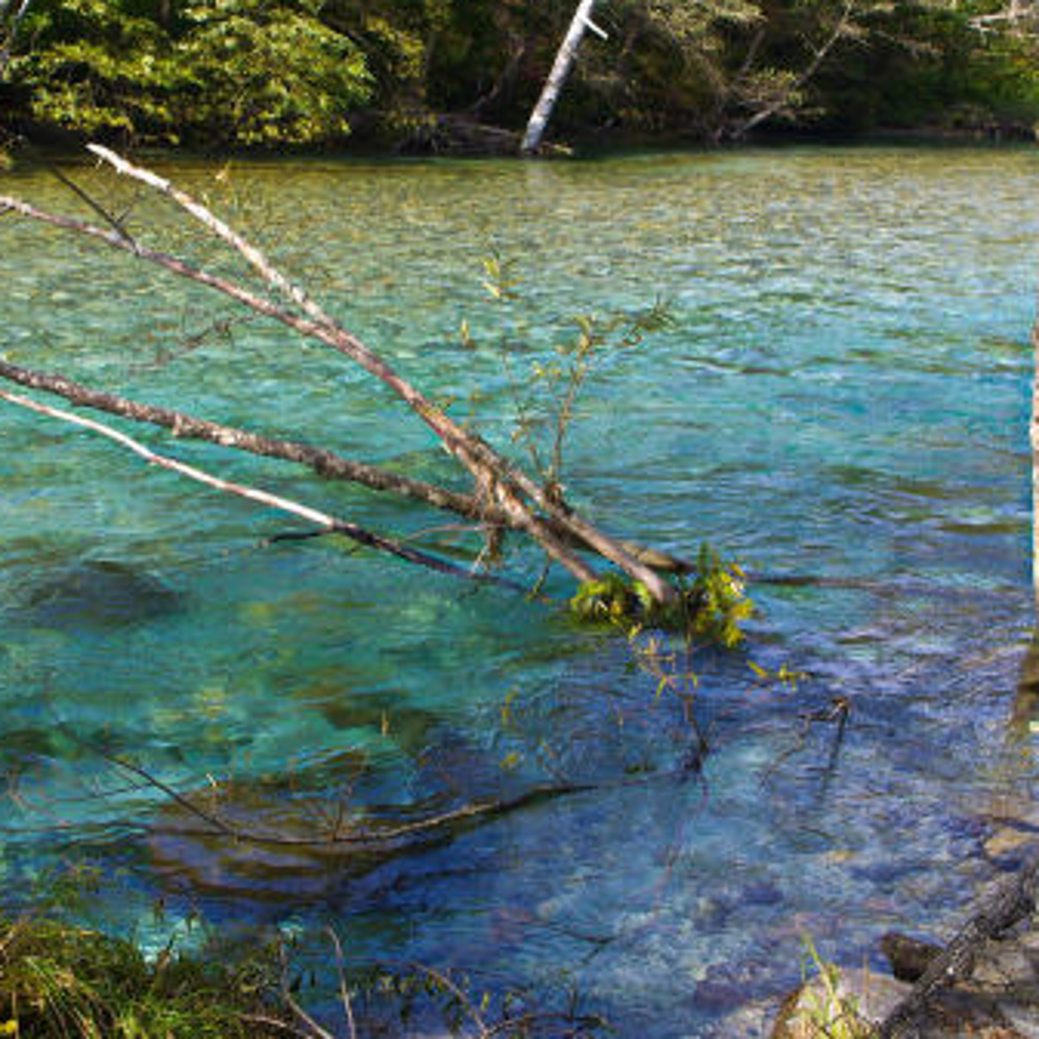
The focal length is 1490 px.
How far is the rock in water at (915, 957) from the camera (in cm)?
395.3
